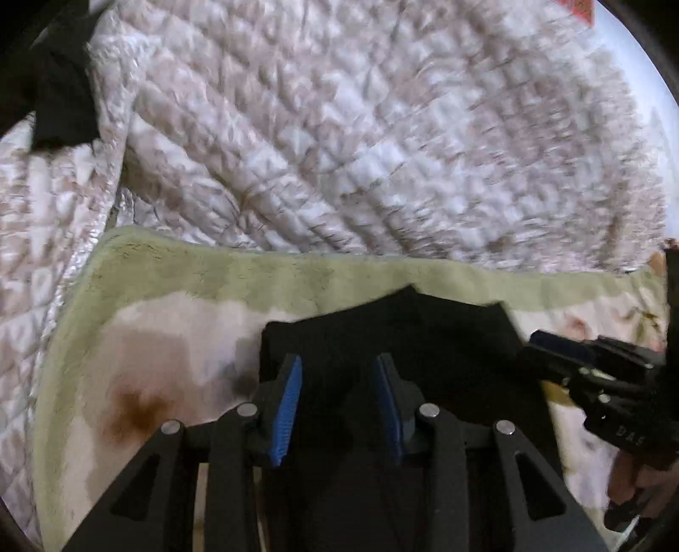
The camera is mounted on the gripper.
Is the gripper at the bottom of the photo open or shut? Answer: The gripper is open, with a gap between its two fingers.
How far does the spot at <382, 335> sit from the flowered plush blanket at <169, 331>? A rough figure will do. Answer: approximately 16 centimetres
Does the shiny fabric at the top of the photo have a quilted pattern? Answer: Yes, the shiny fabric has a quilted pattern.
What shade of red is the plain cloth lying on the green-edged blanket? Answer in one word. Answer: Black
